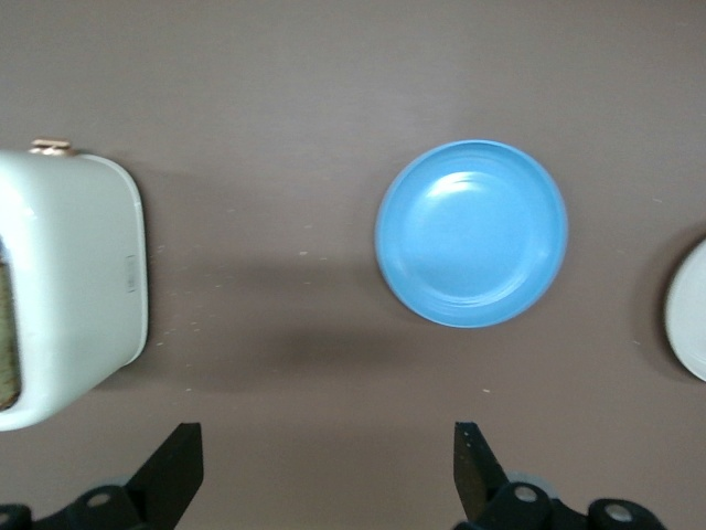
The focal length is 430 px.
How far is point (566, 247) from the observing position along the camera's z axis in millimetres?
476

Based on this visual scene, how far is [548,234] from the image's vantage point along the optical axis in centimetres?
45.4

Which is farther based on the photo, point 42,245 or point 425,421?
point 425,421

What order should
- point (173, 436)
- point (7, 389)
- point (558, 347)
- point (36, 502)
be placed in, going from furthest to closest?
point (36, 502) → point (558, 347) → point (7, 389) → point (173, 436)

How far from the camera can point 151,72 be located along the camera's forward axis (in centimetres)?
44.0

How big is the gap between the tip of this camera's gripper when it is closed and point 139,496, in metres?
0.07

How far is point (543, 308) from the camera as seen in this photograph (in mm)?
489

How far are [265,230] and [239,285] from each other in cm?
6.9

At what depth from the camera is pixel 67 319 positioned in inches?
13.40

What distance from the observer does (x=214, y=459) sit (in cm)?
52.2

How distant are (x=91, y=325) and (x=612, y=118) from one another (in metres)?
0.55

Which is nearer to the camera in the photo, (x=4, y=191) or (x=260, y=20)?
(x=4, y=191)

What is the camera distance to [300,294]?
48.4cm

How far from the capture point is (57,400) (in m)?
0.35

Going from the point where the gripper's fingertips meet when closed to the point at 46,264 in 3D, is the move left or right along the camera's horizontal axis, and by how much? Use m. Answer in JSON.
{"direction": "left", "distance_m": 0.224}

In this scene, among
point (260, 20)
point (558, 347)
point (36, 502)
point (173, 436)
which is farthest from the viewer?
point (36, 502)

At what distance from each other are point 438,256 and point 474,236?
45 mm

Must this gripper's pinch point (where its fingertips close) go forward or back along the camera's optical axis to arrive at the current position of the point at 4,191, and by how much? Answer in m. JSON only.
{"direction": "forward", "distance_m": 0.138}

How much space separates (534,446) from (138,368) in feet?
1.59

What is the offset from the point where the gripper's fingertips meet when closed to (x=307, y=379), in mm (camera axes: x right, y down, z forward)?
(-48, 67, 339)

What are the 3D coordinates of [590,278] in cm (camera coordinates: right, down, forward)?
(26.6, 1.0, 48.3)

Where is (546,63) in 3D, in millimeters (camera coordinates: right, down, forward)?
(197, -214, 440)

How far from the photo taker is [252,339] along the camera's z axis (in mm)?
494

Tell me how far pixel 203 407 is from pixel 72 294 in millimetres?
225

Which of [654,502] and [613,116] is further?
[654,502]

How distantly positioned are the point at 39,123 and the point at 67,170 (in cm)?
14.7

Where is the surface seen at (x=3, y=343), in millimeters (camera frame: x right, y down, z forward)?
(-268, 56, 322)
